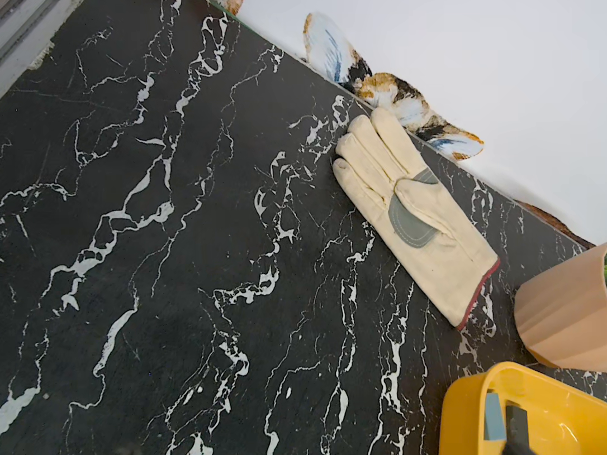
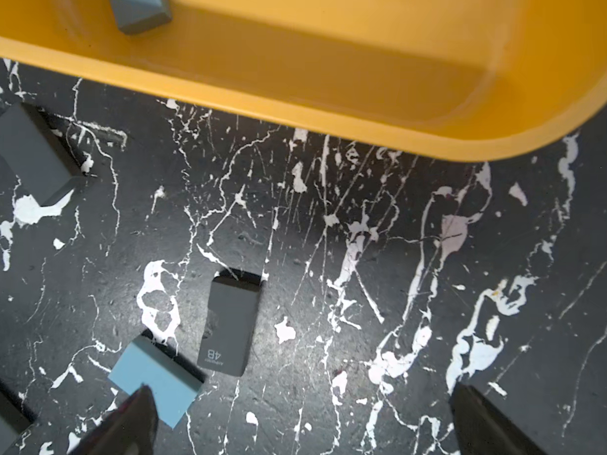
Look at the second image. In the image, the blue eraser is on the left.
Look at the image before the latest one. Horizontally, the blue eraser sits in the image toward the right.
